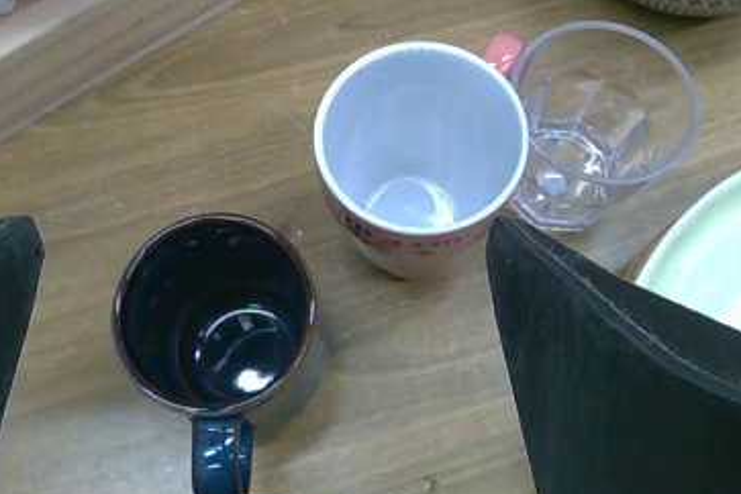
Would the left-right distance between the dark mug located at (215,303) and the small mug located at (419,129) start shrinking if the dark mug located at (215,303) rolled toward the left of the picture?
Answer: No
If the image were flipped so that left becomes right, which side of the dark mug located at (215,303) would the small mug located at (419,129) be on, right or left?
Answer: Left
